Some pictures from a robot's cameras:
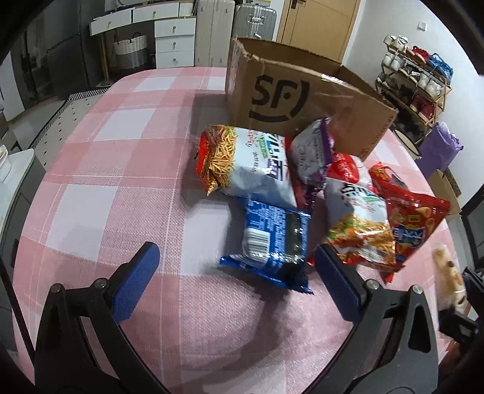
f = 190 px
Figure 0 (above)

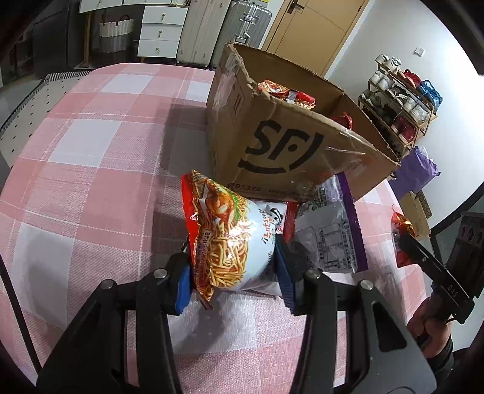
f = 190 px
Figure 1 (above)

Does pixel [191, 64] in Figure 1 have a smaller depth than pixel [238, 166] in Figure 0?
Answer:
no
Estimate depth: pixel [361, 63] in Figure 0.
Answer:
about 1.852 m
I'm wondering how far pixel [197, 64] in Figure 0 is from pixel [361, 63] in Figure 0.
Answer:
about 2.348 m
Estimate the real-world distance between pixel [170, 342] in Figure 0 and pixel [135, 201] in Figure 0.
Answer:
about 0.156 m
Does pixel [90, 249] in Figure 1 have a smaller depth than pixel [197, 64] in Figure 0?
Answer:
yes
